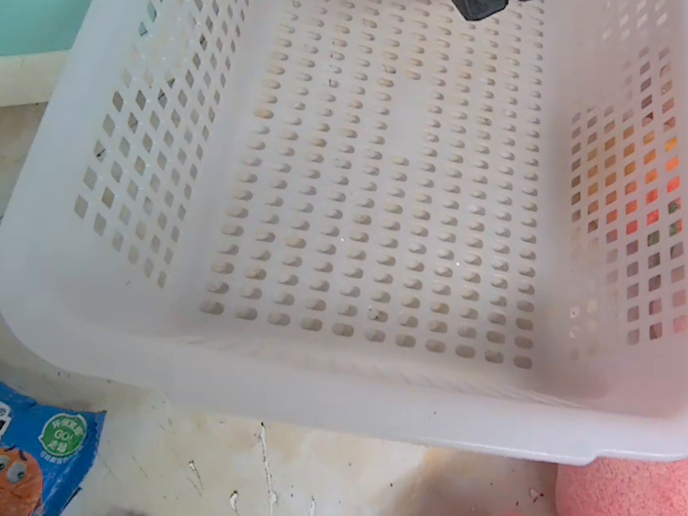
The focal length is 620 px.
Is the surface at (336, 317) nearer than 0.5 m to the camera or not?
yep
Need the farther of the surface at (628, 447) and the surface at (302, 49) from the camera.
the surface at (302, 49)
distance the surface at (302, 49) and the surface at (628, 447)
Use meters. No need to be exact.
around 0.26 m
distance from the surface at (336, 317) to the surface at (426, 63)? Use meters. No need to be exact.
around 0.16 m
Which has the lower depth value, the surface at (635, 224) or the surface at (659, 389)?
the surface at (659, 389)
